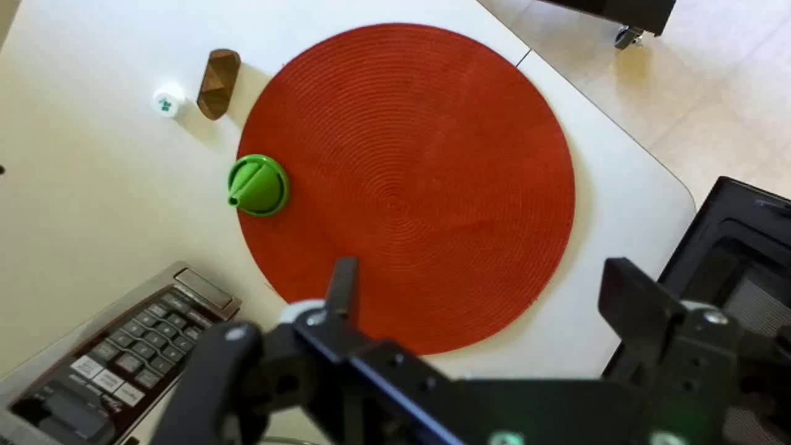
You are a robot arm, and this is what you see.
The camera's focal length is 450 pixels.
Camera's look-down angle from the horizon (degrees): 70°
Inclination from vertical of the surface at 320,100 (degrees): 89°
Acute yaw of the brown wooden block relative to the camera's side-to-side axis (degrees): 64°
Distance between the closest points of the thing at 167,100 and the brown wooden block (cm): 2.8 centimetres
